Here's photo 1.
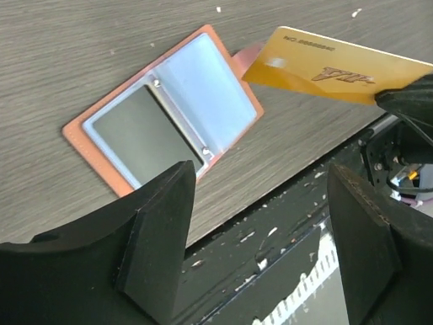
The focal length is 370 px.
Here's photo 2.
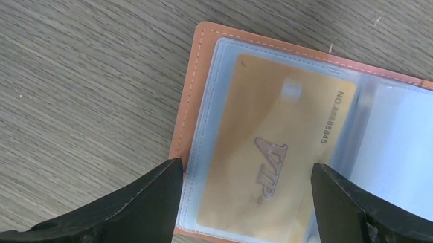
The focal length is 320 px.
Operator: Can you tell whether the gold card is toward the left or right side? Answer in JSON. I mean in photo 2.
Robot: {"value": "right"}
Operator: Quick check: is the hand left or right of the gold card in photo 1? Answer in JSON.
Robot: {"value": "left"}
